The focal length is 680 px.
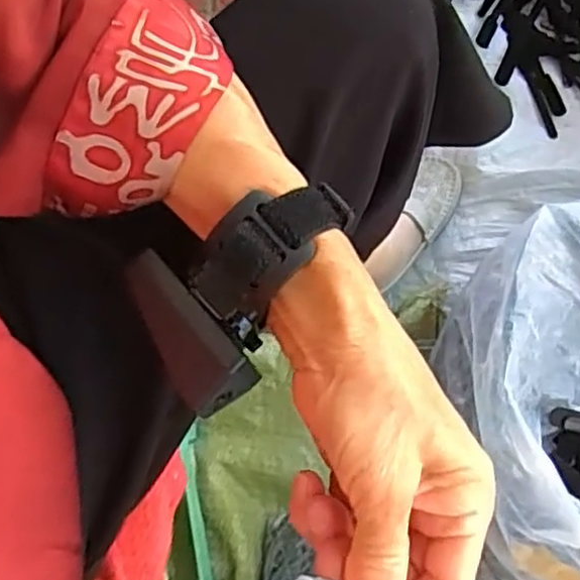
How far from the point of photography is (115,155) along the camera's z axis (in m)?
0.285

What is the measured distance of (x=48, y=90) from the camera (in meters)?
0.281

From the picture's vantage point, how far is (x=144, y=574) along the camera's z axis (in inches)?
17.62

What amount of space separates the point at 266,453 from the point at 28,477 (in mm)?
358

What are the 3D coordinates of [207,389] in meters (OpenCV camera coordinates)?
(-0.031, 0.038, 0.283)

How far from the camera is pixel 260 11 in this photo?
0.318 m

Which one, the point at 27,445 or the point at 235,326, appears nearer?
the point at 235,326

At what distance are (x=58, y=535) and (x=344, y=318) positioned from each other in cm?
16.0

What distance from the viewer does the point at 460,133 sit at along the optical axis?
1.524 feet

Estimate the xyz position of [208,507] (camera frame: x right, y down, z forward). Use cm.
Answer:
(-6.6, 18.4, 63.8)

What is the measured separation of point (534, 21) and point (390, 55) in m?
0.514

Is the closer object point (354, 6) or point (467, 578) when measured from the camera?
point (467, 578)

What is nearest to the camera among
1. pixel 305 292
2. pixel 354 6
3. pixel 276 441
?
pixel 305 292

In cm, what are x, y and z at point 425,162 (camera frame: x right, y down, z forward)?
(14.1, -13.2, 68.0)

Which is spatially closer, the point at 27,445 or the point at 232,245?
the point at 232,245

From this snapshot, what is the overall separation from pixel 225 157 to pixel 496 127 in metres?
0.264

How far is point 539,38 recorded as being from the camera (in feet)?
2.363

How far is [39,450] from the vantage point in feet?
1.051

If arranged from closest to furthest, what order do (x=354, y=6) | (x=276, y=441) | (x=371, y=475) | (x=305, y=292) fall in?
(x=371, y=475), (x=305, y=292), (x=354, y=6), (x=276, y=441)

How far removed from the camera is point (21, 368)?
319mm

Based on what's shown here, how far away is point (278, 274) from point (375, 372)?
0.052 meters

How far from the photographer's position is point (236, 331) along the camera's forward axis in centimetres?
28.5
